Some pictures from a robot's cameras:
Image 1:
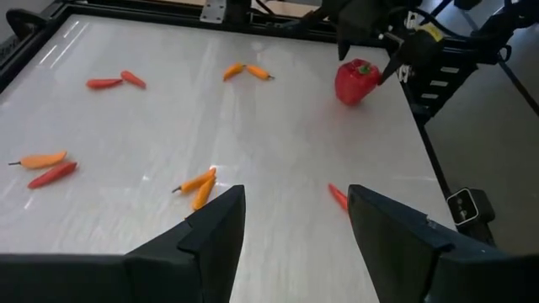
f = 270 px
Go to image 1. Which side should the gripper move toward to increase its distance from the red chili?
Right
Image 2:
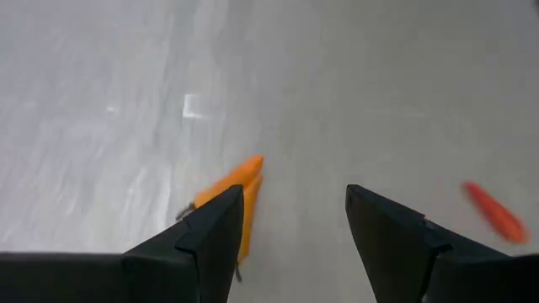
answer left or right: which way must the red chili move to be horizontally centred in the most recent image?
Left
